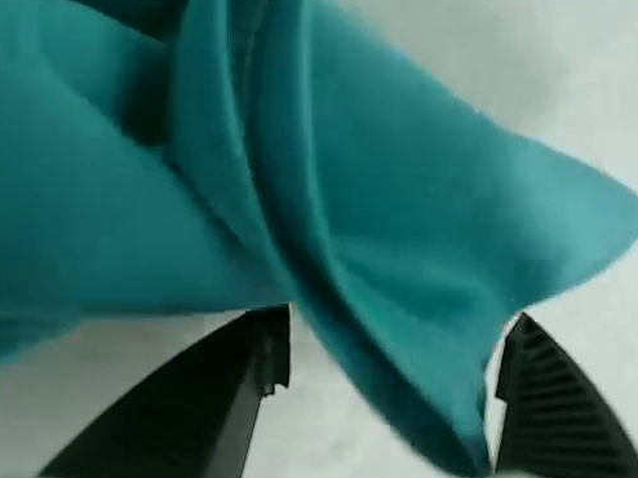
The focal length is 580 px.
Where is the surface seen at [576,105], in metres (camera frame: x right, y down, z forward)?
(0.059, -0.030, 0.133)

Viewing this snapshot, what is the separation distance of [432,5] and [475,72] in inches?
0.69

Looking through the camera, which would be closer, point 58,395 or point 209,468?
point 209,468

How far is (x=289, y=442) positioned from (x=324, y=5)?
103mm

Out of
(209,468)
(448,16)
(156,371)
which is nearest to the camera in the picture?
(209,468)

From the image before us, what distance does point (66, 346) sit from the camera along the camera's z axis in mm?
140

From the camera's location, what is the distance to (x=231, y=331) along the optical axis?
4.76 inches

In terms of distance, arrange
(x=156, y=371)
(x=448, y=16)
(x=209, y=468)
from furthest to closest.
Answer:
(x=448, y=16), (x=156, y=371), (x=209, y=468)

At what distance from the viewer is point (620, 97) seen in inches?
5.23

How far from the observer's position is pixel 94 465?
0.271ft

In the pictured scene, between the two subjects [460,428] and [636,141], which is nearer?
[460,428]

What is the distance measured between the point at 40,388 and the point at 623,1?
16.2 cm

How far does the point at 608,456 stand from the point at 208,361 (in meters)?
0.07

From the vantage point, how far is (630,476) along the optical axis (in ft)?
0.26

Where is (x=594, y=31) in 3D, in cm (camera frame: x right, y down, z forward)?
(6.1, -4.6, 13.0)

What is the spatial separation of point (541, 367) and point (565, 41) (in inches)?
2.87

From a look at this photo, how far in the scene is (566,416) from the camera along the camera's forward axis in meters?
0.09

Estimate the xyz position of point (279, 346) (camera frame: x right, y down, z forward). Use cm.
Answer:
(-0.8, 2.3, 12.5)

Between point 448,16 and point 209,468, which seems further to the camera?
point 448,16

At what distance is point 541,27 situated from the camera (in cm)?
13.0

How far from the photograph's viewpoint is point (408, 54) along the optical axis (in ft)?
0.43

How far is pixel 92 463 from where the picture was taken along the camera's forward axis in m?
0.08

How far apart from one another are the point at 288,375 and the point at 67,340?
0.06 metres
